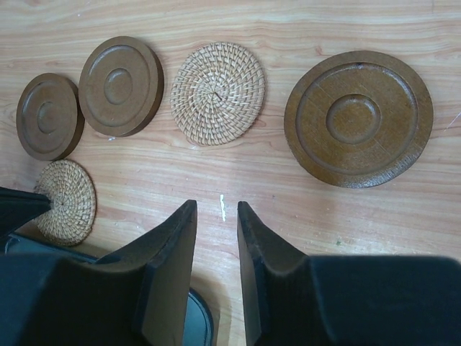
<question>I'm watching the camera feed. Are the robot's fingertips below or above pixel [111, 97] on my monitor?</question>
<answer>Below.</answer>
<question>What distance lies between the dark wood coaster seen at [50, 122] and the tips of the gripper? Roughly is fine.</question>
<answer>302 millimeters.</answer>
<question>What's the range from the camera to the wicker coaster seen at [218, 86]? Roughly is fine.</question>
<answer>269 millimeters.</answer>
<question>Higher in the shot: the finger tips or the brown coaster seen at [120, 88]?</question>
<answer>The brown coaster seen at [120, 88].</answer>
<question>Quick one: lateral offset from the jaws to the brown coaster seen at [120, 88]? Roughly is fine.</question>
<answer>Left: 113 millimeters.</answer>
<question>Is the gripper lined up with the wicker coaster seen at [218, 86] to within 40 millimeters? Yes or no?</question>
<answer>Yes.</answer>
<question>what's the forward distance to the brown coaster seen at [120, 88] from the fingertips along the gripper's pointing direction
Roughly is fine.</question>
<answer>188 millimeters.</answer>
